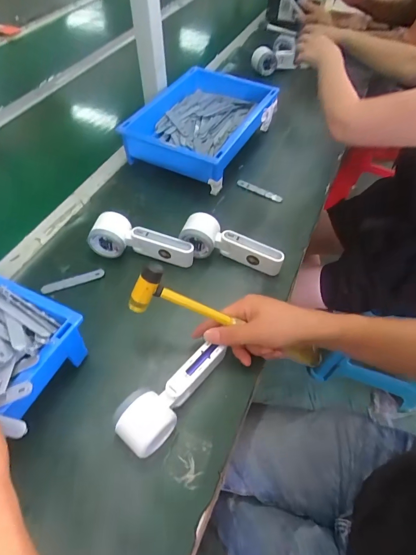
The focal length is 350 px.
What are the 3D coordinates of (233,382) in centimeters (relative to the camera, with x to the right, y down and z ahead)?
(3.3, 13.7, 45.7)

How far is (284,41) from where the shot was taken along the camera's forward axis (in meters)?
1.07

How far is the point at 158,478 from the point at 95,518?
74mm

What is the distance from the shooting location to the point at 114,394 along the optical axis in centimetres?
44.7

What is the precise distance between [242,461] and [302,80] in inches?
38.99

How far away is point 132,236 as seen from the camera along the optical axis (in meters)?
0.56

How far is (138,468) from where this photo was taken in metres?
0.40

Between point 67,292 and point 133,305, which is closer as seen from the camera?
point 133,305

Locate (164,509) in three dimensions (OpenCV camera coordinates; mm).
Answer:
(-47, 252, 382)

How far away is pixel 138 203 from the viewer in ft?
2.23

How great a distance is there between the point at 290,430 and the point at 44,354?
350mm

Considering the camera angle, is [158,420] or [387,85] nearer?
[158,420]

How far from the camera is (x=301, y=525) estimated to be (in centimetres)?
47.4

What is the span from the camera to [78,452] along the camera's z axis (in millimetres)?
400

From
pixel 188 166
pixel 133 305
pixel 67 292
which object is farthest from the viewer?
pixel 188 166

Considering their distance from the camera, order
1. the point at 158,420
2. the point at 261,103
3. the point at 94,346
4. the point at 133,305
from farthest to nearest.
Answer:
the point at 261,103 > the point at 94,346 > the point at 133,305 > the point at 158,420

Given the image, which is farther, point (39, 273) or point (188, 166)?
point (188, 166)

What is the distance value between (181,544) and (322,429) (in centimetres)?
24.5

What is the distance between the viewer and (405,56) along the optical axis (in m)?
0.96

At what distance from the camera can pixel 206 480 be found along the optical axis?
396 mm

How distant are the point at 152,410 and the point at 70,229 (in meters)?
0.36

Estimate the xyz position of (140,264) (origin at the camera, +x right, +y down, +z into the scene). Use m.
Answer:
(-0.109, -0.022, 0.572)

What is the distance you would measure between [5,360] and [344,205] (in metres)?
0.89
